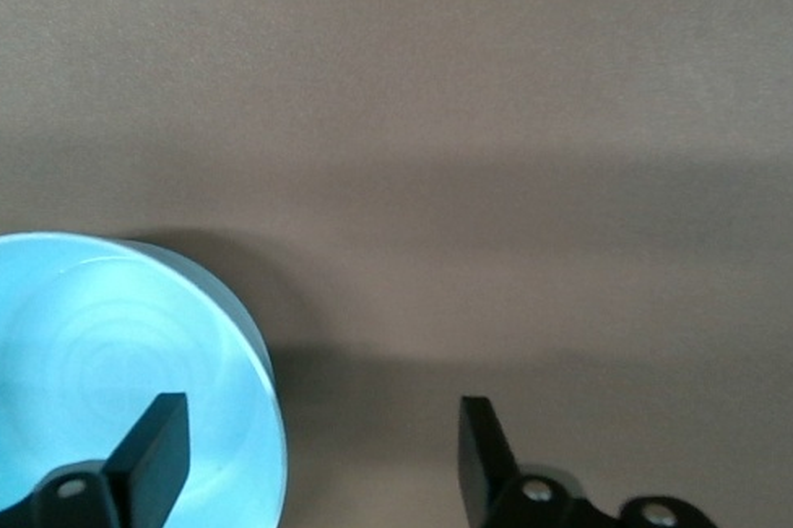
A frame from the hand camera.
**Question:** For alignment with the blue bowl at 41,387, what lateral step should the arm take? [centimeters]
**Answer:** left by 9.8 centimeters

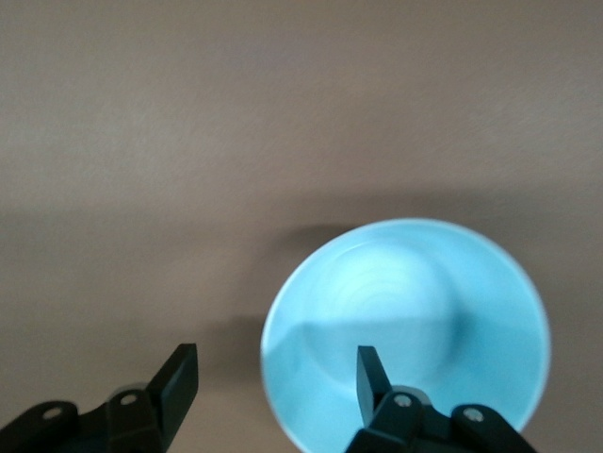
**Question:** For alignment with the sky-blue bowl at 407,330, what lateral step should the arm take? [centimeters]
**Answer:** right by 6.7 centimeters

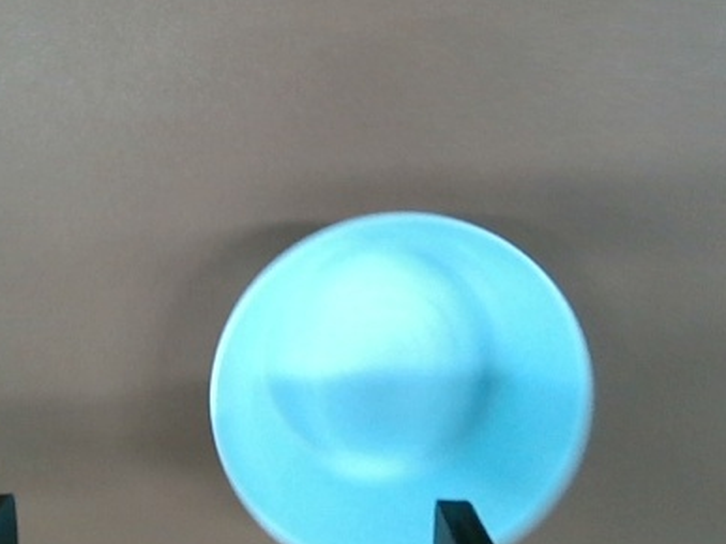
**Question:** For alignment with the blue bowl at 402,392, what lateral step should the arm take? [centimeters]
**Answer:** right by 5.7 centimeters

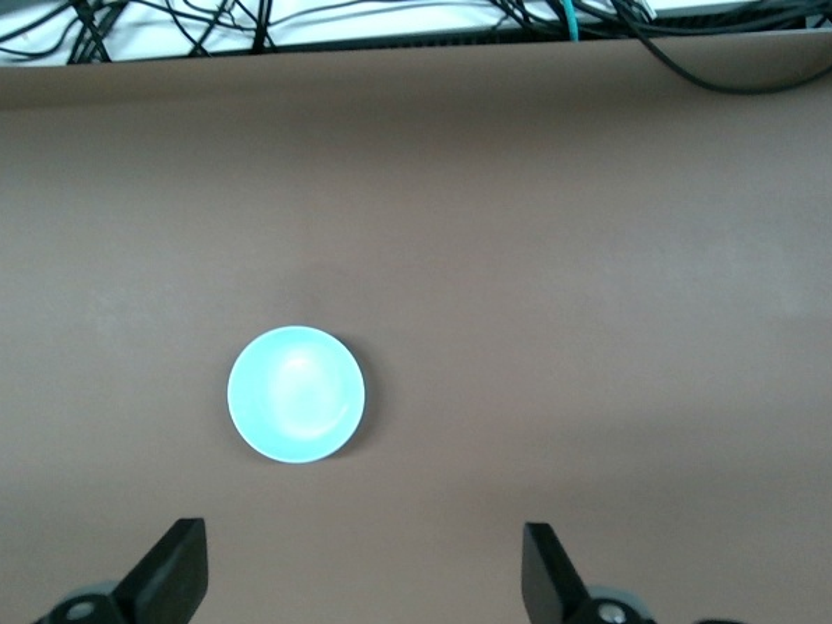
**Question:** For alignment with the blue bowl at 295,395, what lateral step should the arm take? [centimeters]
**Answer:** left by 9.1 centimeters

